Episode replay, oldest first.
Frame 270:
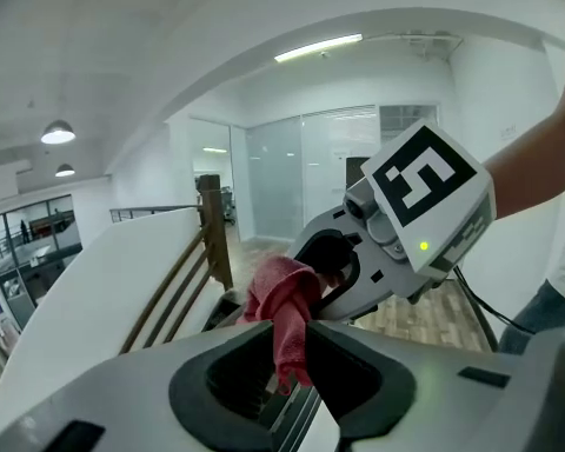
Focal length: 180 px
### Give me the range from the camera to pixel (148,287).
132 cm.

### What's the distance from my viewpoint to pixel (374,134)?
244 cm.

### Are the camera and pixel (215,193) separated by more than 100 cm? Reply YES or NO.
YES.

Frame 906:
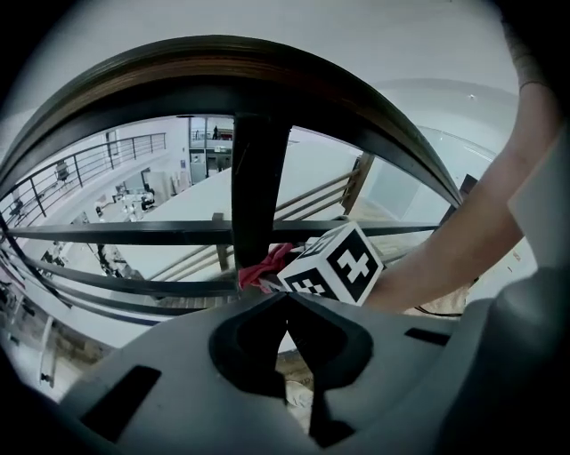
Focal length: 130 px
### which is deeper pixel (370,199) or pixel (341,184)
Pixel (370,199).

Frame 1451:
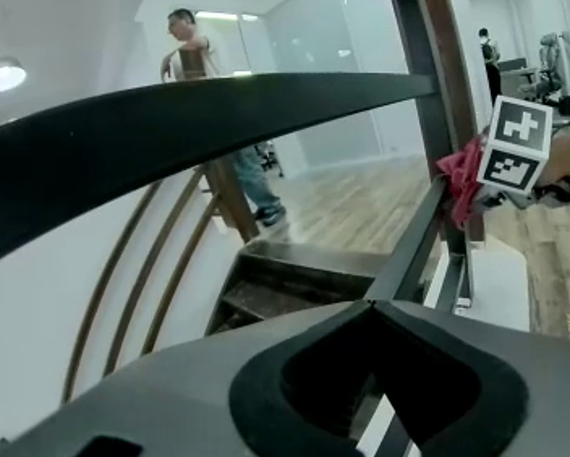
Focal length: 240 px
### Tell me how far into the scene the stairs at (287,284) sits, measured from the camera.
144 cm.

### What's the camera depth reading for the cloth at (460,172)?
29 cm.

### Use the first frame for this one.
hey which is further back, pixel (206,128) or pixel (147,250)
Pixel (206,128).

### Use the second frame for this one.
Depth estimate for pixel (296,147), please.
158 cm.

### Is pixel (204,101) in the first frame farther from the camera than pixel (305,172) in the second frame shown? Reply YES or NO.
YES.

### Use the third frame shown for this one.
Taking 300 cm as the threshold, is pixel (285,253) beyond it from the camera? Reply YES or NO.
NO.

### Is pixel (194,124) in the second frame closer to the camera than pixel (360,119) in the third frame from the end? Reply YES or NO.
NO.

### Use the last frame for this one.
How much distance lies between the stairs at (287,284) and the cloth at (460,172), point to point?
124 cm.

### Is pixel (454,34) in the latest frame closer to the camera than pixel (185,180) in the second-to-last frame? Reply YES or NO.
YES.

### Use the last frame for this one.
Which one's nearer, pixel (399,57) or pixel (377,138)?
Pixel (399,57).

